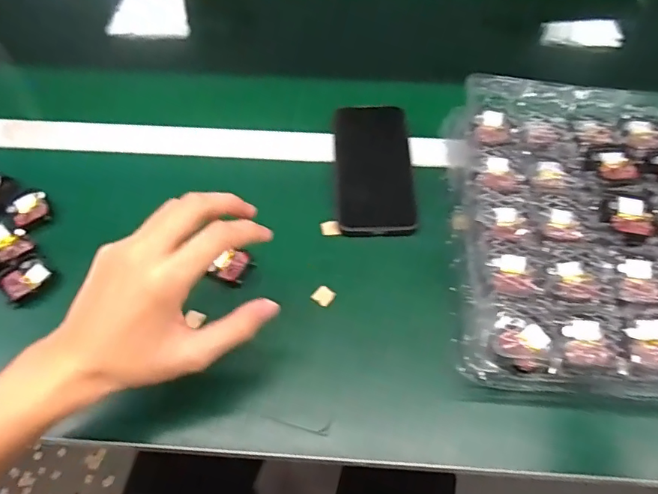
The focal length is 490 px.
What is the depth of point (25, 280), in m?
0.436
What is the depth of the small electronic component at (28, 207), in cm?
47.3
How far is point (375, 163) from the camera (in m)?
0.483
